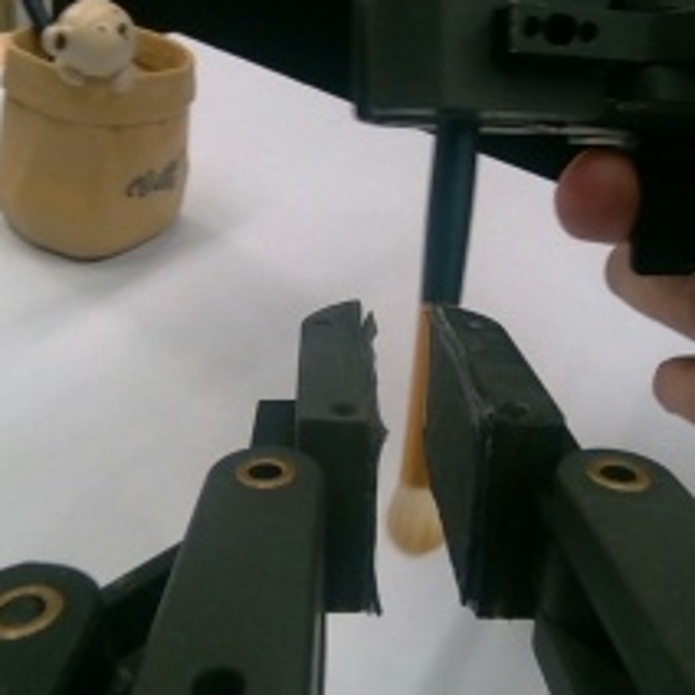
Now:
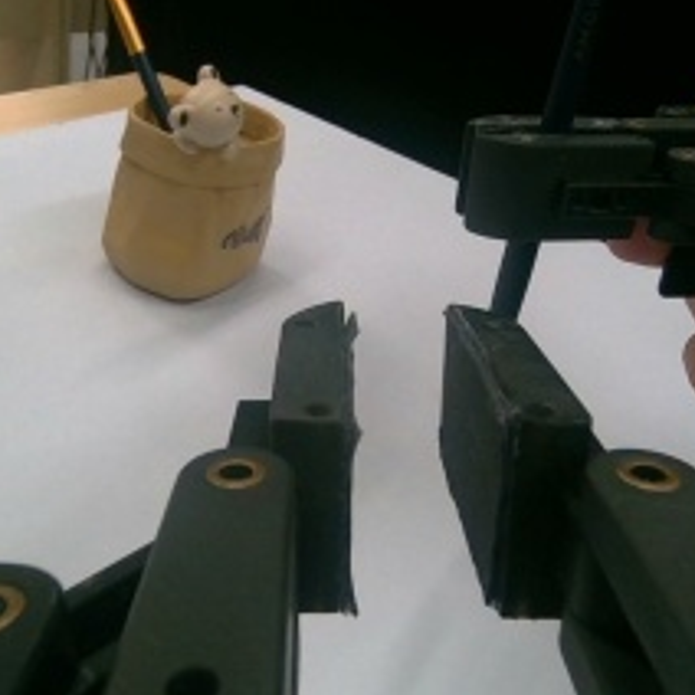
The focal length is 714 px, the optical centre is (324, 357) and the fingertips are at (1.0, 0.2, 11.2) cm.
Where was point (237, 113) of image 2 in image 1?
[126, 34]
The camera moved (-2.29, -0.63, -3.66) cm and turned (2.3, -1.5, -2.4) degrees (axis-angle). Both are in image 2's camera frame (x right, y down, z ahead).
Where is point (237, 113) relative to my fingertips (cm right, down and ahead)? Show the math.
Same point in image 1: (126, 34)
Lens distortion: small
Corrected for the turn = (126, 34) rotated by (-2.3, 1.5, 2.4) degrees = (162, 63)
Parallax in x = 162 - 237 = -75 px
Pixels from centre = 162 - 324 = -162 px
Depth = (focal length · move right - pixels from centre · move ahead) / parallax = (714 · (-2.29) - (-162) · (-3.66)) / (-75) = (-1635.06 - 592.92) / (-75) = -2227.98 / (-75) = 29.7 cm
Right of the camera = (x - centre x) · depth / focal length = (237 - 324) · 29.7 / 714 = -3.6 cm
Down from the camera = (y - centre y) · depth / focal length = (113 - 357) · 29.7 / 714 = -10.1 cm
Offset = (right, down, depth) - fingertips = (-3.6, -10.1, 29.7) - (1.0, 0.2, 11.2) = (-4.6, -10.3, 18.5) cm
Would the fingertips close on that exact spot? no
